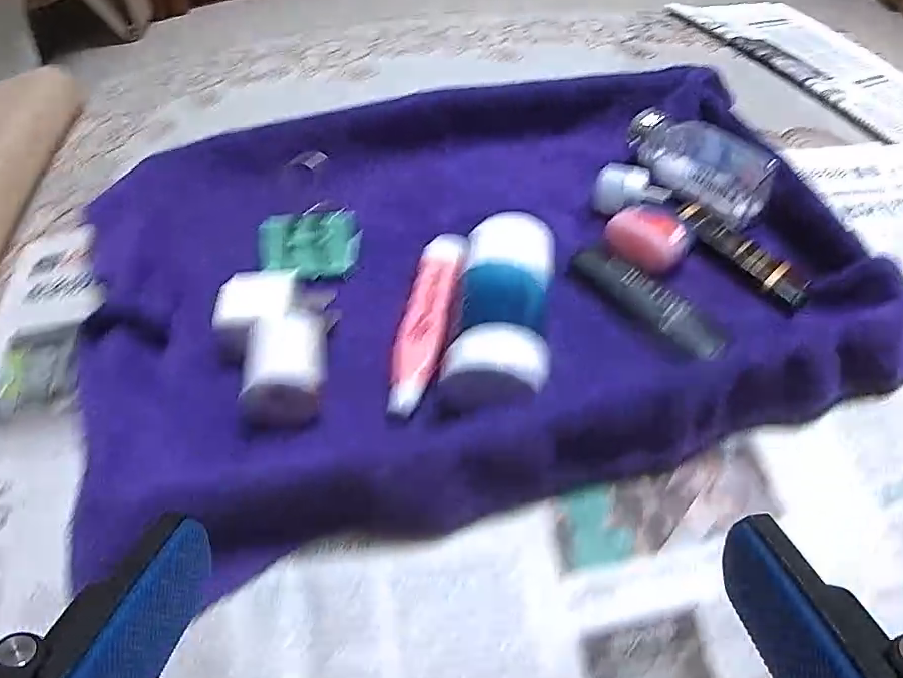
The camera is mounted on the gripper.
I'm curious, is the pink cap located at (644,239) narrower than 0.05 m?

yes

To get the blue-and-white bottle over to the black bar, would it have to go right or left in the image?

right

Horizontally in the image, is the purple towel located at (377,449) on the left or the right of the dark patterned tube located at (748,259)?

left

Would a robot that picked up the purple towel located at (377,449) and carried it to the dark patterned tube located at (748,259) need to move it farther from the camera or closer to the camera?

farther

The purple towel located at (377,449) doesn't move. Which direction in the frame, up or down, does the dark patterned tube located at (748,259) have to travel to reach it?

down

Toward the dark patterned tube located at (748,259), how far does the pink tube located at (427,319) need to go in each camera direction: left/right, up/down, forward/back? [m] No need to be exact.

0.15 to the right; 0.03 up; 0.03 forward

